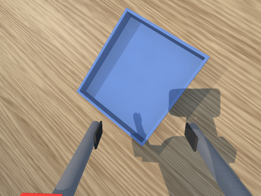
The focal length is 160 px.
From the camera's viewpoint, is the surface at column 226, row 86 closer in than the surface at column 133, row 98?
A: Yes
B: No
A
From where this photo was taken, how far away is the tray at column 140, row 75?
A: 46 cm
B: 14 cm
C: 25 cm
A
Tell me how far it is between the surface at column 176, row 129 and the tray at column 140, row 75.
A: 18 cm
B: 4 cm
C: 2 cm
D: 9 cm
A
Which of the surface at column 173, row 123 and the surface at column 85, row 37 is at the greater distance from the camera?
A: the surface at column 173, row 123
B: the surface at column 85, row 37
B
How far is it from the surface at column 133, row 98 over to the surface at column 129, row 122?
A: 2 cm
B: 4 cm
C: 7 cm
C
